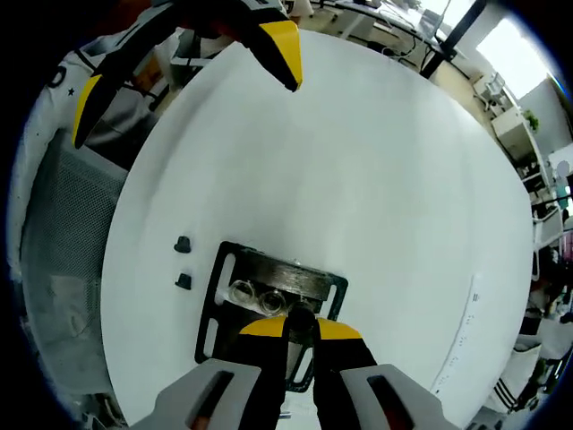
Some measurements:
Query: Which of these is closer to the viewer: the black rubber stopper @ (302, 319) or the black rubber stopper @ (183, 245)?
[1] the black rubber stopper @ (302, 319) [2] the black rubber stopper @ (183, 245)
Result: 1
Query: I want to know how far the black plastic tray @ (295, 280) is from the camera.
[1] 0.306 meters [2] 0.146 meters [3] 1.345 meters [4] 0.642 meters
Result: 2
